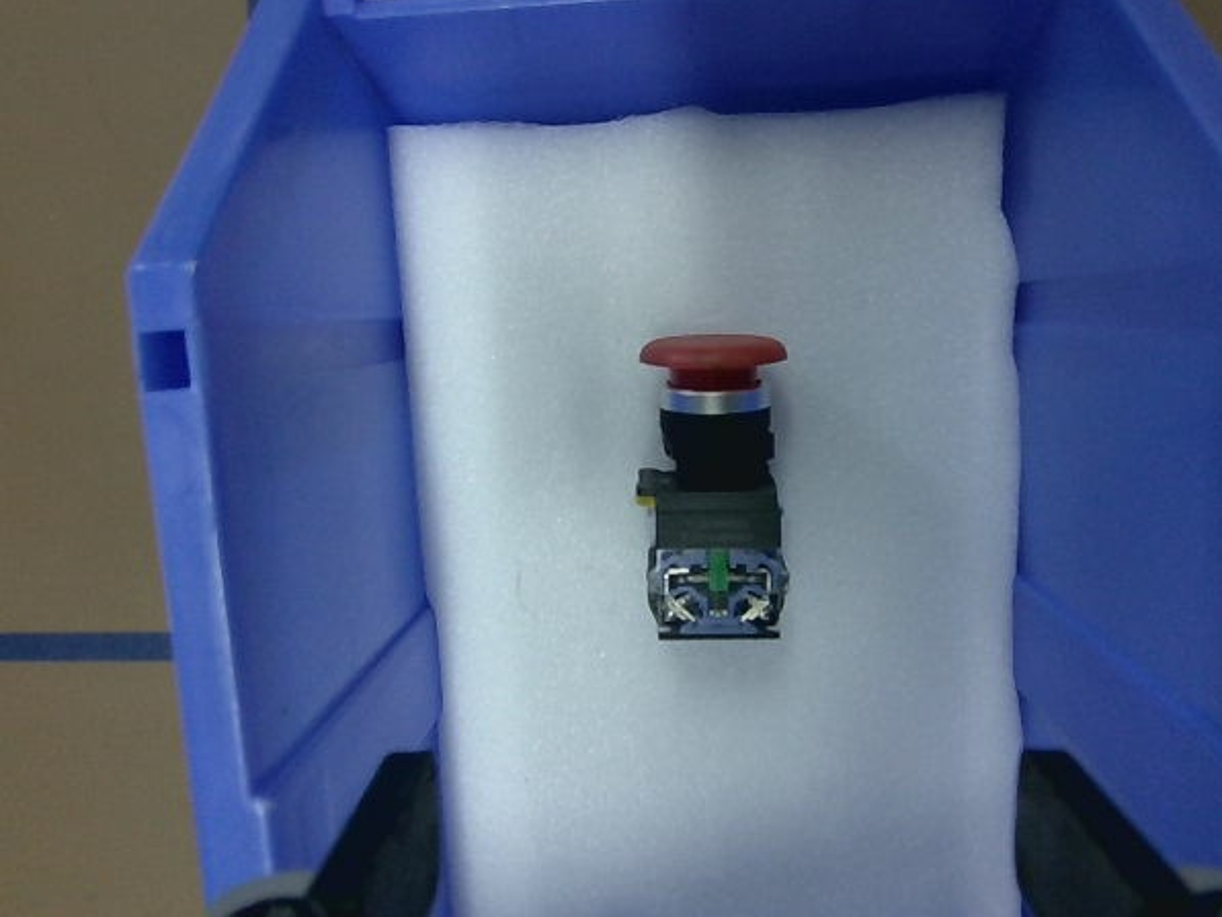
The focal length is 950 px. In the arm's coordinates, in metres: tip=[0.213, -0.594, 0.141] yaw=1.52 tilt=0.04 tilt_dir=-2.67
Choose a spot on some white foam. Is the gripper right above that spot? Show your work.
White foam: at (511, 341)
Going straight down, the gripper lands at: (719, 622)
Offset right in the image: about -0.057 m
Offset up in the image: about 0.074 m
Image right, in the arm's axes = (cos(yaw), sin(yaw)) = (cos(1.52), sin(1.52)) = (0.051, 0.999)
Image up, in the arm's axes = (-sin(yaw), cos(yaw)) = (-0.999, 0.051)
Move = offset right * image right + offset up * image up = -0.057 * (0.051, 0.999) + 0.074 * (-0.999, 0.051) = (-0.077, -0.053) m
Target = tip + move = (0.213, -0.594) + (-0.077, -0.053) = (0.136, -0.647) m
Length of the move = sqrt((-0.077)^2 + (-0.053)^2) = 0.093 m
Lined up (within 0.02 m)? 0.093 >= 0.02, so no
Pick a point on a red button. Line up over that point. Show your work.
Red button: at (712, 530)
Going straight down, the gripper lands at: (719, 622)
Offset right in the image: about -0.001 m
Offset up in the image: about 0.025 m
Image right, in the arm's axes = (cos(yaw), sin(yaw)) = (cos(1.52), sin(1.52)) = (0.051, 0.999)
Image up, in the arm's axes = (-sin(yaw), cos(yaw)) = (-0.999, 0.051)
Move = offset right * image right + offset up * image up = -0.001 * (0.051, 0.999) + 0.025 * (-0.999, 0.051) = (-0.025, 0.000) m
Target = tip + move = (0.213, -0.594) + (-0.025, 0.000) = (0.188, -0.594) m
Length of the move = sqrt((-0.025)^2 + 0.000^2) = 0.025 m
Lined up before the move (within 0.02 m)? 0.025 >= 0.02, so no
